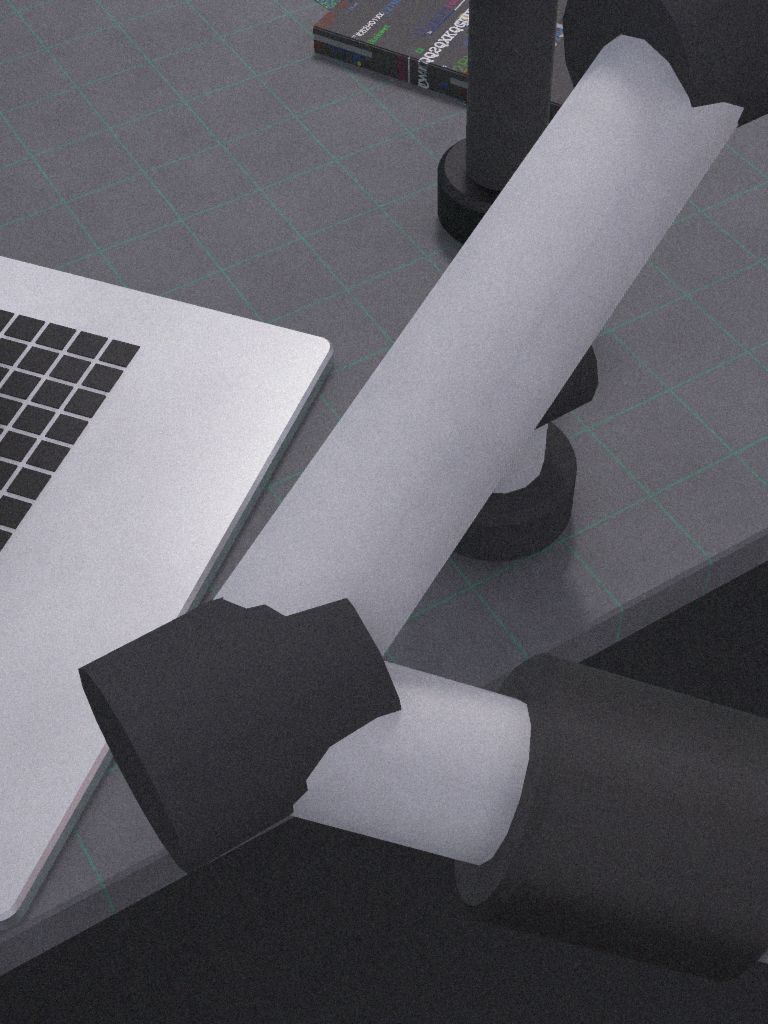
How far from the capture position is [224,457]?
71.0cm

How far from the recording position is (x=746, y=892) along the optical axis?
352 mm

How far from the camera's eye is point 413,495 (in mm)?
360

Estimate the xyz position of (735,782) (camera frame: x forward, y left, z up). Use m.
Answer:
(0.357, -0.087, -0.067)

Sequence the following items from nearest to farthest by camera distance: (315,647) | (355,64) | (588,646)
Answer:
1. (315,647)
2. (588,646)
3. (355,64)

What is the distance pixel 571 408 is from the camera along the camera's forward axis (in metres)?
0.632

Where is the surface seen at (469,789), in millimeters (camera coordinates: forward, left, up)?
(354, -21, -68)

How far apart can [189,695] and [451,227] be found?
20.83 inches

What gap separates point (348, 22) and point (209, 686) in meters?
0.695

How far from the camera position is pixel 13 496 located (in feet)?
2.288

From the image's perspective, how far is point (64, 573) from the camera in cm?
66.7

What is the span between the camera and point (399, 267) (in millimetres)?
813

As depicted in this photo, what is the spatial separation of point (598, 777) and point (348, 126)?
2.072 feet

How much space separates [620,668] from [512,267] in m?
1.328

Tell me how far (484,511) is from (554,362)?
0.919 ft

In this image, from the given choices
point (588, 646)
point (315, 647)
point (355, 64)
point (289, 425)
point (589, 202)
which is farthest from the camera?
point (355, 64)

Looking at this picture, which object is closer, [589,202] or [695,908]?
[695,908]

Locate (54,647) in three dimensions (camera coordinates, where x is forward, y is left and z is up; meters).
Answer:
(0.641, 0.147, -0.060)

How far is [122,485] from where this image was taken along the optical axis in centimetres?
70.0

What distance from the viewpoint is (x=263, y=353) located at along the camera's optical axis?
755 mm

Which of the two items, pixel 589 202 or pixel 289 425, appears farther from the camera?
pixel 289 425

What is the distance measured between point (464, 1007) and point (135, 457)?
895mm

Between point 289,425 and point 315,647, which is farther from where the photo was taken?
point 289,425
